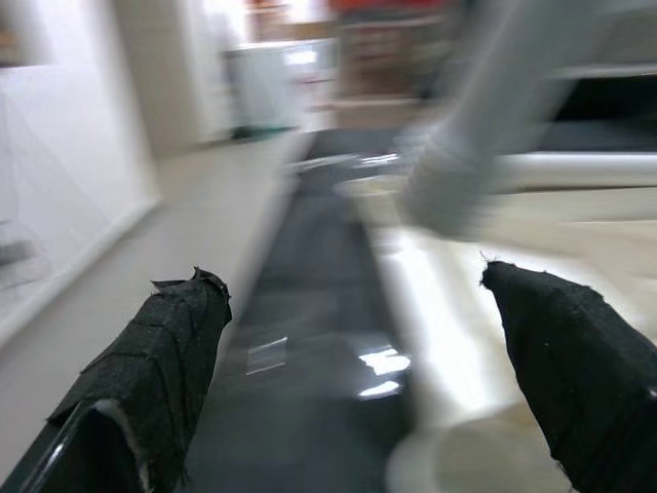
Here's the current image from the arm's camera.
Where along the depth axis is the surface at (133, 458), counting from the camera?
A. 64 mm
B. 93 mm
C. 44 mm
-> A. 64 mm
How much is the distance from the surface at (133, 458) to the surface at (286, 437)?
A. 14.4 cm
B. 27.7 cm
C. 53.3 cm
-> A. 14.4 cm
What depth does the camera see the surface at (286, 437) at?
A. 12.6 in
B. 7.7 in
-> B. 7.7 in
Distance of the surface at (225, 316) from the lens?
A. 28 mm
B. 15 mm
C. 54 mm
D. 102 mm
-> D. 102 mm
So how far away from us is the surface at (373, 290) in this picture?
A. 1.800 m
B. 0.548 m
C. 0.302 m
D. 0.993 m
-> C. 0.302 m
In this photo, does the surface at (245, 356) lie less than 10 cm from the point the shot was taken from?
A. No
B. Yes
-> A. No
